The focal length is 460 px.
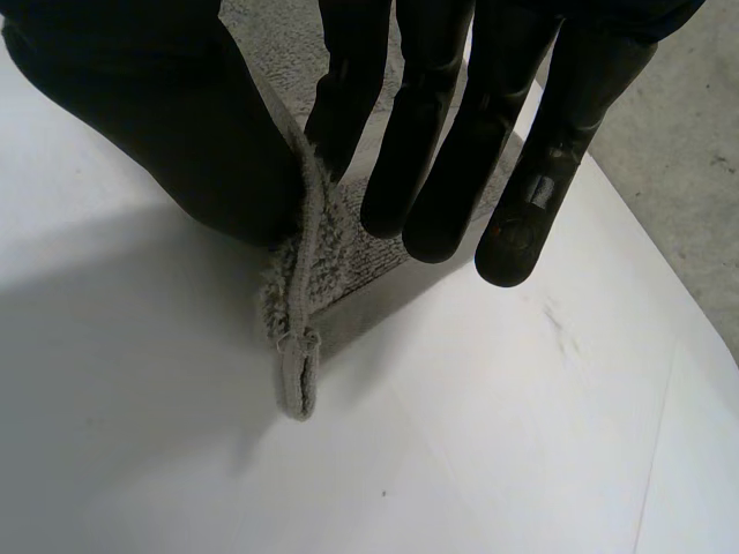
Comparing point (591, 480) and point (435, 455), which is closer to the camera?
point (435, 455)

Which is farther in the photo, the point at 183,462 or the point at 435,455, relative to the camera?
the point at 435,455

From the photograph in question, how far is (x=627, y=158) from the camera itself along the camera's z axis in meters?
0.581

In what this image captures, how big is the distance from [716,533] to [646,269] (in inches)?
11.06

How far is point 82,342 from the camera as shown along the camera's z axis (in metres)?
0.127

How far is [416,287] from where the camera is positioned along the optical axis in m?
0.227

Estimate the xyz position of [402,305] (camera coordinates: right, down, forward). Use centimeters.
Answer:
(1.7, 1.5, 21.5)

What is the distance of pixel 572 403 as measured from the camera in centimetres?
26.6

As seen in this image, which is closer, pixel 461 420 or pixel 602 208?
pixel 461 420

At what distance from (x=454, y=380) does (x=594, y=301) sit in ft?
0.657

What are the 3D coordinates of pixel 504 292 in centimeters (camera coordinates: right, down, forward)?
(8.4, 1.2, 27.7)

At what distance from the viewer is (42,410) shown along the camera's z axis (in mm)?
115

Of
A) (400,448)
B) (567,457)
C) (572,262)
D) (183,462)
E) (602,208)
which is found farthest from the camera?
(602,208)

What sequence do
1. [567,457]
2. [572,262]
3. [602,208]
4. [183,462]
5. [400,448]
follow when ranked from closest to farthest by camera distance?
[183,462], [400,448], [567,457], [572,262], [602,208]

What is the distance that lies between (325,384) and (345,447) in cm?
2.3

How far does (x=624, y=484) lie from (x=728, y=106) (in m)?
0.473

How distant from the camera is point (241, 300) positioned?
0.163 m

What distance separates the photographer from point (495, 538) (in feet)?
0.610

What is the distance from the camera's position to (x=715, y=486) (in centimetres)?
33.6

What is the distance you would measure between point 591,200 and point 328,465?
45.6cm

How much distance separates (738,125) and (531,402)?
48.5 centimetres

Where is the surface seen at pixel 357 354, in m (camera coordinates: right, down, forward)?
(-0.003, 0.033, 0.185)

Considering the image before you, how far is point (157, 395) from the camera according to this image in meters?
0.133
